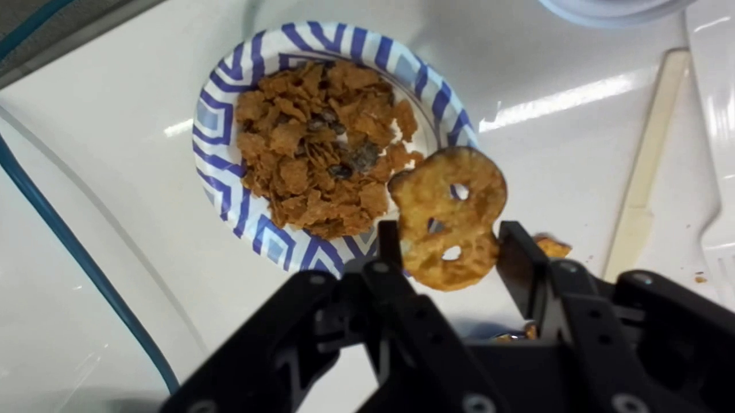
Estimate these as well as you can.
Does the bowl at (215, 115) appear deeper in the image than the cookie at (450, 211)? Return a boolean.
True

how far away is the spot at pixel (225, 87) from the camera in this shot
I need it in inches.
7.8 in

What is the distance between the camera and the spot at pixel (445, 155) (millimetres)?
156 mm

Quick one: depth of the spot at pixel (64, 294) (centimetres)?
39.0 cm

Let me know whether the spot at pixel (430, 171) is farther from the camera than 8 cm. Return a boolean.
True

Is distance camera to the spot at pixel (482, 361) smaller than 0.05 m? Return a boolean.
False

